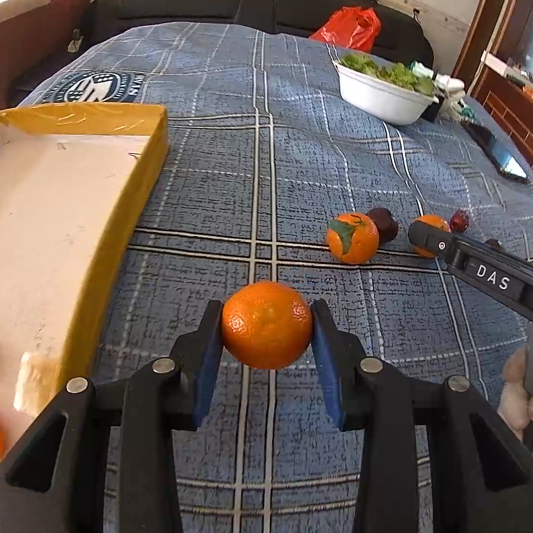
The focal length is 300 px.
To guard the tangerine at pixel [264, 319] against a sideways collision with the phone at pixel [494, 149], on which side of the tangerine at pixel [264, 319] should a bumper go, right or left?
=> right
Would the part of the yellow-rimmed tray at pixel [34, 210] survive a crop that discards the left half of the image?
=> no
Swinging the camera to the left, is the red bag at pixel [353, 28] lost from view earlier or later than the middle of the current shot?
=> earlier
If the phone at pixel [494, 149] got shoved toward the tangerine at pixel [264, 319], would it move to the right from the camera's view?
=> no
